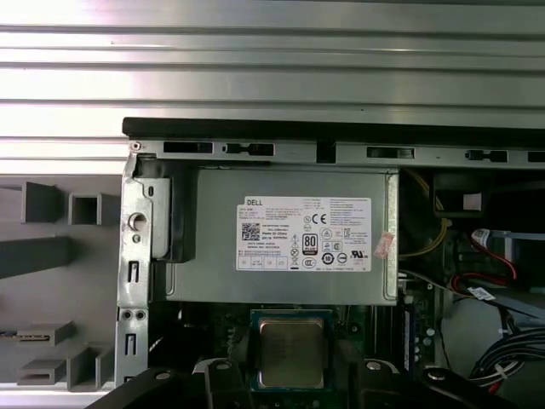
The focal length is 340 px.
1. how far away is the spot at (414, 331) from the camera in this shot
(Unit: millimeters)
About 302 mm.
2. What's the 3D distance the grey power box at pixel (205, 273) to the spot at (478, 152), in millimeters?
Roughly 168 mm.
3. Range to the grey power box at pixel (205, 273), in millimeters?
Roughly 192 mm.
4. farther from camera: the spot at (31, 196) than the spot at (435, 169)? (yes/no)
yes
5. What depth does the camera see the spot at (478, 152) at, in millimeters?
Depth: 187 mm.
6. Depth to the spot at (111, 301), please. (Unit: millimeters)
Looks like 341 mm.
